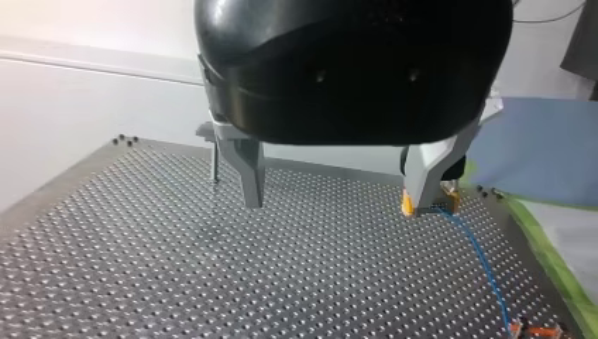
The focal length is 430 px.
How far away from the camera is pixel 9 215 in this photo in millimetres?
604

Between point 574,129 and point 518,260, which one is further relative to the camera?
point 574,129

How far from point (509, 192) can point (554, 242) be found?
0.278 m

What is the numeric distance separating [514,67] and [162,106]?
3.810 ft

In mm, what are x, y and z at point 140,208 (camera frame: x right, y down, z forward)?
(-255, 40, 669)

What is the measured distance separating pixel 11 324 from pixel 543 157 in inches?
44.97

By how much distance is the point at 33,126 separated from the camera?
1.480 meters

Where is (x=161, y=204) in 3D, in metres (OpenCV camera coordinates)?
(-0.229, 0.034, 0.689)

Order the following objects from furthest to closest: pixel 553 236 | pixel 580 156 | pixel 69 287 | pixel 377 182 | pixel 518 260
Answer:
1. pixel 580 156
2. pixel 377 182
3. pixel 553 236
4. pixel 518 260
5. pixel 69 287

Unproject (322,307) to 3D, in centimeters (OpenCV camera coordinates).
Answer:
(2.2, 14.8, 51.2)

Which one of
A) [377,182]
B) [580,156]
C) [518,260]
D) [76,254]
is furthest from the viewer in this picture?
[580,156]

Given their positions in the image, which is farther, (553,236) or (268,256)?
(553,236)

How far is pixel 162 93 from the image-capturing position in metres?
1.368

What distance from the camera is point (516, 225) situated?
0.771 m

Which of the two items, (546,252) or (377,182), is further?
(377,182)

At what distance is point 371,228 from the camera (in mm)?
702

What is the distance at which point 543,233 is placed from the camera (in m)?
0.757

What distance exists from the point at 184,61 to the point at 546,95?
123.4cm

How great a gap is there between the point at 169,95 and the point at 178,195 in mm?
742

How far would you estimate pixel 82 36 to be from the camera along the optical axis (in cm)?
148.1

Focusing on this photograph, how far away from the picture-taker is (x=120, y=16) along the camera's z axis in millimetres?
1433

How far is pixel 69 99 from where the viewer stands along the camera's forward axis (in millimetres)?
1419

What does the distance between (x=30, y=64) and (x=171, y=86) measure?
47.0 centimetres
